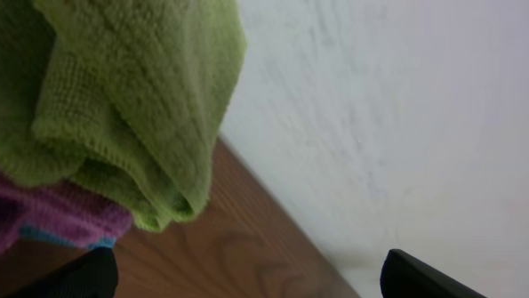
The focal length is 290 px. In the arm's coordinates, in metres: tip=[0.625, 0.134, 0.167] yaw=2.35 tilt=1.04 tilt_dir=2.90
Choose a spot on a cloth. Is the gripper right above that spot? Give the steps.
Cloth: at (93, 106)
Going straight down, the gripper lands at: (129, 234)
Error right in the image: about -0.038 m
Error up in the image: about 0.048 m
Image right, in the arm's axes = (cos(yaw), sin(yaw)) = (cos(2.35), sin(2.35)) = (-0.703, 0.711)
Image up, in the arm's axes = (-sin(yaw), cos(yaw)) = (-0.711, -0.703)
Move = error right * image right + error up * image up = -0.038 * (-0.703, 0.711) + 0.048 * (-0.711, -0.703) = (-0.007, -0.061) m
Goal = tip + move = (0.625, 0.134) + (-0.007, -0.061) = (0.618, 0.073) m
Distance to move = sqrt((-0.007)^2 + (-0.061)^2) = 0.061 m
Lined up (within 0.02 m)? 0.061 >= 0.02, so no
